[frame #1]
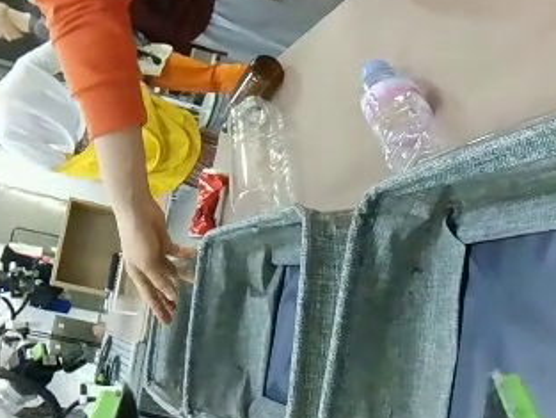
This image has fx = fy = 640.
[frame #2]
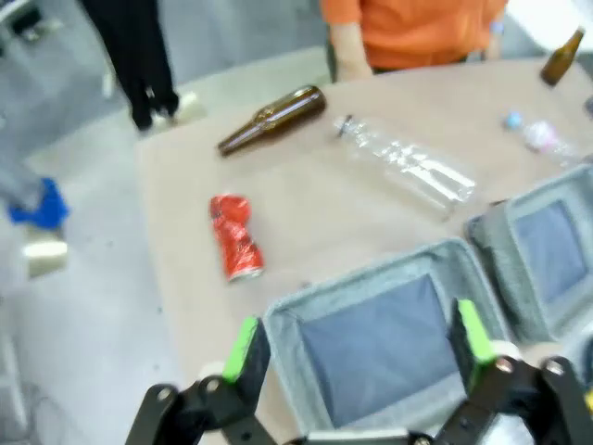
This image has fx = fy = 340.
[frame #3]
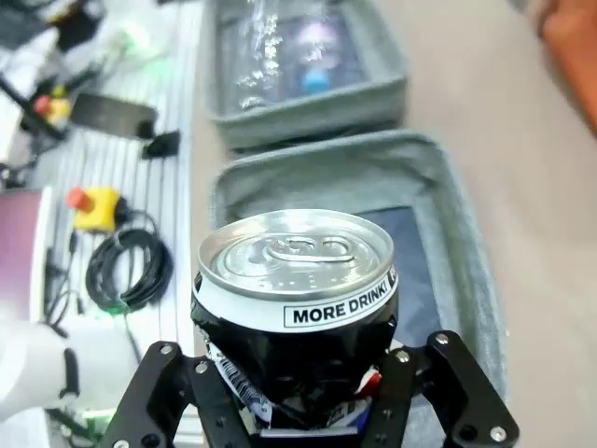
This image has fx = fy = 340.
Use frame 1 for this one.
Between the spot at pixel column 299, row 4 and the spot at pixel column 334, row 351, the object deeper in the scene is the spot at pixel column 299, row 4.
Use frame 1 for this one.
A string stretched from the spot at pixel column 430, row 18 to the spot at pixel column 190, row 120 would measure 2338 millimetres.
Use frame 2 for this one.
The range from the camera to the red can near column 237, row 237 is 439 millimetres.
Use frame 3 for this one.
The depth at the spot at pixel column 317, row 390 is 99 millimetres.
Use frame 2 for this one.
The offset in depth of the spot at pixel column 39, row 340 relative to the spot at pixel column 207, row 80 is -458 millimetres.
